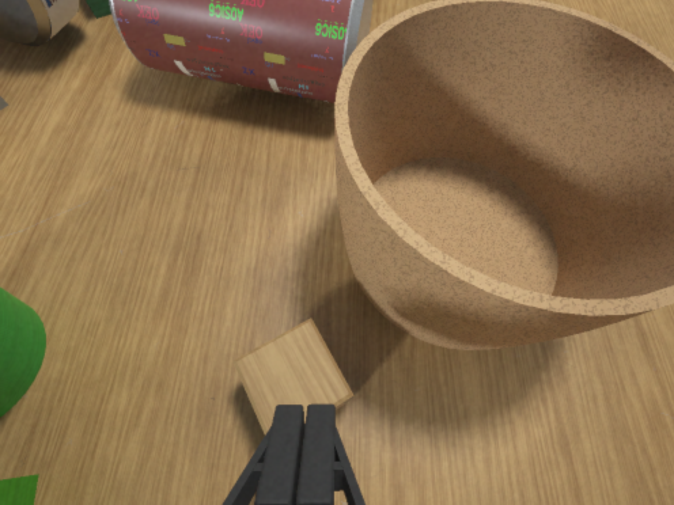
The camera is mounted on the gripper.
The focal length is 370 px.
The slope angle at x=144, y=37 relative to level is 83°.
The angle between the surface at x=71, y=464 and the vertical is 90°.
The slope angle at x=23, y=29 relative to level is 90°.
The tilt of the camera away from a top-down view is 25°.
